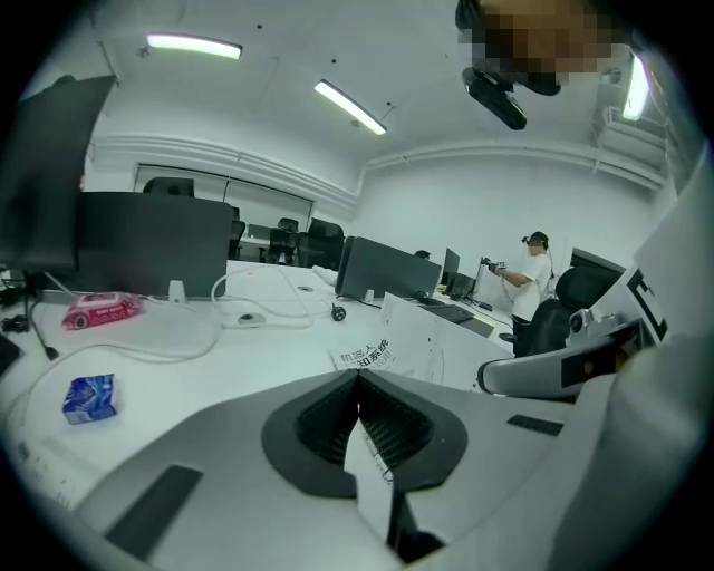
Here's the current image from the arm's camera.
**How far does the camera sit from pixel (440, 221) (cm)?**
I'd say 233.4 centimetres.

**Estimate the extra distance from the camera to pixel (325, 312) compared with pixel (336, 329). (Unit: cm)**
About 8.5 centimetres.

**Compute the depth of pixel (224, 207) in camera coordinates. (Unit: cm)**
I'd say 31.4 centimetres.

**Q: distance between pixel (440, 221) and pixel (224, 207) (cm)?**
About 270.5 centimetres apart.

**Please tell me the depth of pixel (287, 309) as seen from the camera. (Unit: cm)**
Estimated at 46.4 centimetres.

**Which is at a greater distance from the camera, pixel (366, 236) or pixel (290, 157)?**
Pixel (366, 236) is the farther one.

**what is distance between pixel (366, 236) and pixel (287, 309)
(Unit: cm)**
approx 319.4 centimetres

